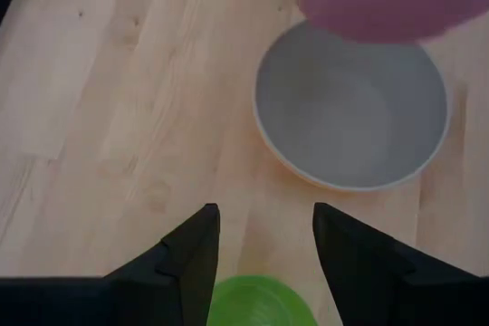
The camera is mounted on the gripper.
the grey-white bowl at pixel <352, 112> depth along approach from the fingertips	22.5cm
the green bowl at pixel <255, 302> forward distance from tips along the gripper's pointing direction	12.9cm
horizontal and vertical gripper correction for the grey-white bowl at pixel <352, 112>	Right 10.9cm and up 0.1cm
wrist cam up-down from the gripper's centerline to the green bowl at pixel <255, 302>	Down 16.9cm
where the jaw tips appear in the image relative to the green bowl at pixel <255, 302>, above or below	Above
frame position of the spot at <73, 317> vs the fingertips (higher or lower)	Lower
